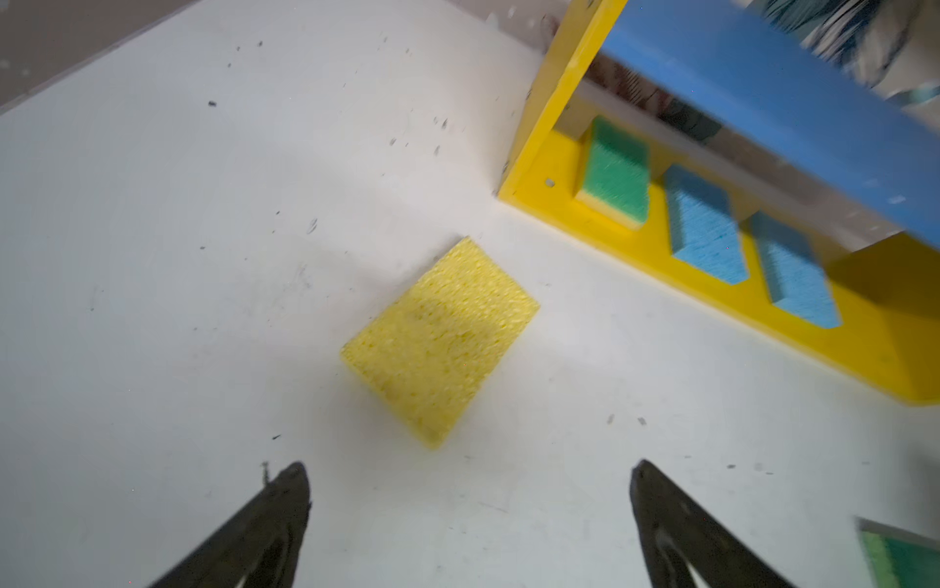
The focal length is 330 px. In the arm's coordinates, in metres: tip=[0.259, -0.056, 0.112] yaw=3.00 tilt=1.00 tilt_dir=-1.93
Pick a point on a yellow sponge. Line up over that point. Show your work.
Yellow sponge: at (439, 337)
Going straight down, the gripper lands at: (403, 479)
Error right in the picture: about 0.014 m
Error up in the picture: about 0.075 m
Picture right, in the arm's axes = (cos(yaw), sin(yaw)) = (cos(3.00), sin(3.00)) = (-0.990, 0.141)
Picture up, in the arm's axes = (-sin(yaw), cos(yaw)) = (-0.141, -0.990)
Move = error right * picture right + error up * picture up = 0.014 * (-0.990, 0.141) + 0.075 * (-0.141, -0.990) = (-0.024, -0.072) m
New position = tip + move = (0.259, -0.056) + (-0.024, -0.072) = (0.235, -0.128) m
Length of the move = sqrt((-0.024)^2 + (-0.072)^2) = 0.076 m
Already lined up (within 0.02 m)? 0.076 >= 0.02, so no
